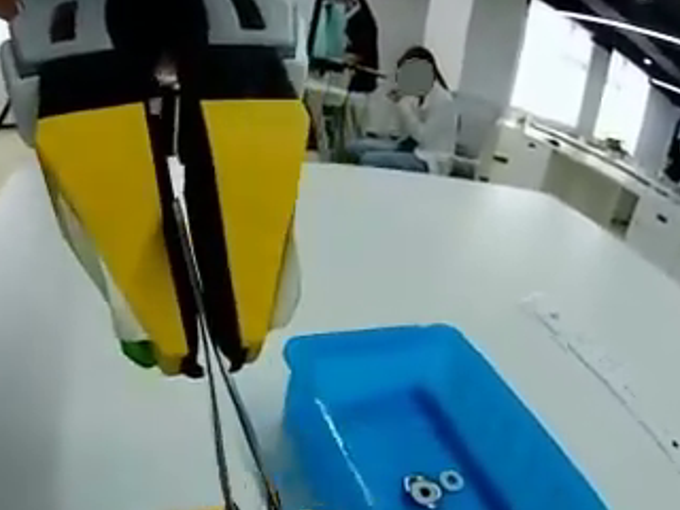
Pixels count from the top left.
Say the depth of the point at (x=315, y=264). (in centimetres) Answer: The distance between the lens and the point at (x=315, y=264) is 44.6 cm.
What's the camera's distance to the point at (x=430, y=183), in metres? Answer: Along the camera's viewing axis, the point at (x=430, y=183) is 0.851 m out.
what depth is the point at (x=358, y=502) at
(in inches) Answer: The point at (x=358, y=502) lies at roughly 6.7 in from the camera.
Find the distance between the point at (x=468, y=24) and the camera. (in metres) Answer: From the viewpoint of this photo, the point at (x=468, y=24) is 3.595 m away.
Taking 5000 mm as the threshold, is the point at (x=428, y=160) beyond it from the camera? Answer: Nope.
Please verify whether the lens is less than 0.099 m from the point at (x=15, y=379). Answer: Nope.
